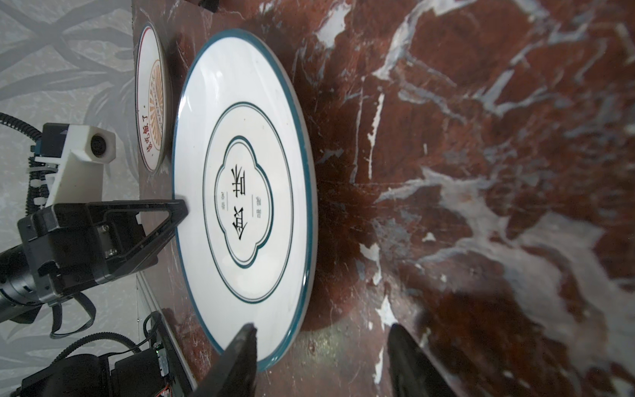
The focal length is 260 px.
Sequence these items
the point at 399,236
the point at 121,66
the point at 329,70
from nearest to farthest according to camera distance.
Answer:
the point at 399,236, the point at 329,70, the point at 121,66

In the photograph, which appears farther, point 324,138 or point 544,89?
point 324,138

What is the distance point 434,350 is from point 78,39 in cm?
73.6

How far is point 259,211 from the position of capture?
0.559 ft

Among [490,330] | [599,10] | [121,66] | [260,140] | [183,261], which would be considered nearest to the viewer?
[599,10]

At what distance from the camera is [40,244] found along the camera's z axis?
7.72 inches

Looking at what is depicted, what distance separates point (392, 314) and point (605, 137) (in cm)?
8.5

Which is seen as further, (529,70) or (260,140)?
(260,140)

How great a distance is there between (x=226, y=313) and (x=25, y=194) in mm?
576

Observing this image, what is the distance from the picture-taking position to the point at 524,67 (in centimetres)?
7.1

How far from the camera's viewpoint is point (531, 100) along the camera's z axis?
0.070 metres

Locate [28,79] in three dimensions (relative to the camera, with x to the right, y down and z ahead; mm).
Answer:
(-530, -206, 468)

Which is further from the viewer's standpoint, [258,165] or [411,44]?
[258,165]

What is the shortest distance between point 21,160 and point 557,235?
2.462 ft

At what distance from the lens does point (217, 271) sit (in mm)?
220

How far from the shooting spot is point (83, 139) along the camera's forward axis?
0.235 m

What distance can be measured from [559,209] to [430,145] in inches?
1.54

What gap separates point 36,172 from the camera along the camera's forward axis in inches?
9.52

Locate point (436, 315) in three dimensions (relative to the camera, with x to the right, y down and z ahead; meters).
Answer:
(0.043, 0.040, 0.095)

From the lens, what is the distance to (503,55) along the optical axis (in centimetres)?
7.4

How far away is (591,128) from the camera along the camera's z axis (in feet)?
0.205

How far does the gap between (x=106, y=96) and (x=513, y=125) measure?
0.712 metres

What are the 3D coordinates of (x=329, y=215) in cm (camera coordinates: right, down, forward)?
(0.6, 0.8, 13.2)
